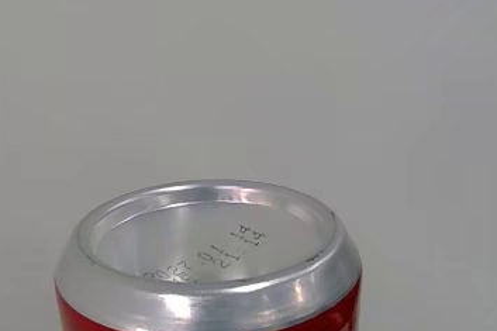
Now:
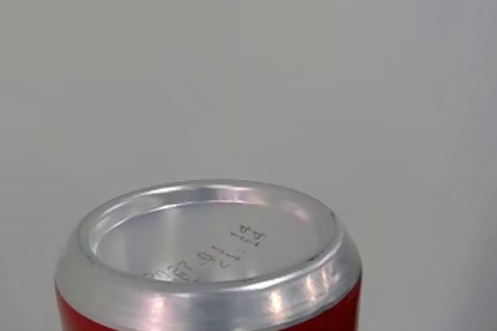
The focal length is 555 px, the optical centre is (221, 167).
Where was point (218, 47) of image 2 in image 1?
[336, 26]
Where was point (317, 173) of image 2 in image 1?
[421, 124]
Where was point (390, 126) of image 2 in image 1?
[488, 73]
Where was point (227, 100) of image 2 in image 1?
[344, 70]
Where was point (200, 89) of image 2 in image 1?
[322, 64]
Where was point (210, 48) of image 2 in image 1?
[329, 28]
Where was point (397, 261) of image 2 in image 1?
[495, 196]
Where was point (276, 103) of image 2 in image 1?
[385, 67]
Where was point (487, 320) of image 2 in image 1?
out of view
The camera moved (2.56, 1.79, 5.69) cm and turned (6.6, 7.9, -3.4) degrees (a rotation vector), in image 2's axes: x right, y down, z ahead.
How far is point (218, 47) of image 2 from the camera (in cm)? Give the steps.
Same point in image 1: (336, 26)
Lens distortion: small
With the camera's turn undone = (336, 26) rotated by (-6.6, -7.9, 3.4) degrees = (262, 99)
Disparity in y = 99 - 47 = 52 px
Pixels from centre = 99 - 167 = -68 px
Depth = (focal length * move down - pixels from centre * move ahead) / disparity = (555 * 1.79 - (-68) * 5.69) / 52 = (993.45 - (-386.92)) / 52 = 1380.37 / 52 = 26.5 cm
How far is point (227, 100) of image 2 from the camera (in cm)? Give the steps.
Same point in image 1: (344, 70)
Lens distortion: small
With the camera's turn undone = (344, 70) rotated by (-6.6, -7.9, 3.4) degrees = (268, 141)
Disparity in x = 268 - 227 = 41 px
Pixels from centre = 268 - 221 = 47 px
Depth = (focal length * move right - pixels from centre * move ahead) / disparity = (555 * 2.56 - 47 * 5.69) / 41 = (1420.8 - 267.43) / 41 = 1153.37 / 41 = 28.1 cm
